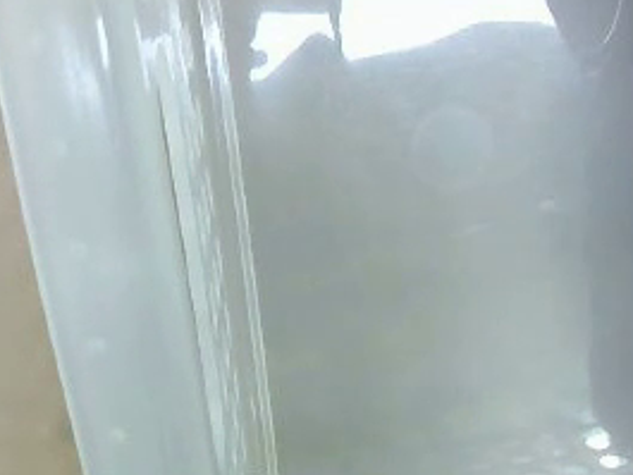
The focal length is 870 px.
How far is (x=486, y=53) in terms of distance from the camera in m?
0.177

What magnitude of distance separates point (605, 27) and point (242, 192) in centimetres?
8.7

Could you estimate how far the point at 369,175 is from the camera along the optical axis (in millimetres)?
181

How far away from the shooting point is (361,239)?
0.185m

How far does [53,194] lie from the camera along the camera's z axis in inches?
2.96

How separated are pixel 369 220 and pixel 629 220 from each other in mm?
62

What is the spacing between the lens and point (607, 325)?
19.9 centimetres

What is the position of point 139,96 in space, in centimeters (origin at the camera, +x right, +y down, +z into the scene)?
(-1.6, -1.3, 7.9)

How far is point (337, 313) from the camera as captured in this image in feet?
0.621

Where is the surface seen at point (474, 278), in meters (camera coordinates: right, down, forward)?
(0.035, 0.009, 0.191)

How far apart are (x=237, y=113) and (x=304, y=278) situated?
3.8 cm

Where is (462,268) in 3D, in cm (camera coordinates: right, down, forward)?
(3.2, 0.7, 19.0)

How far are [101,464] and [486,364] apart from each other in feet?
0.427

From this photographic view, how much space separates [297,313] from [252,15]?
6.4cm

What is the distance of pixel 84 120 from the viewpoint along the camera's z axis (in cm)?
7.4

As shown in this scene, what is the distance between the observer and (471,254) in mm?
189

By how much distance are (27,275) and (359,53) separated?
8.0 centimetres

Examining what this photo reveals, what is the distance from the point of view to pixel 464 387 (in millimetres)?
199
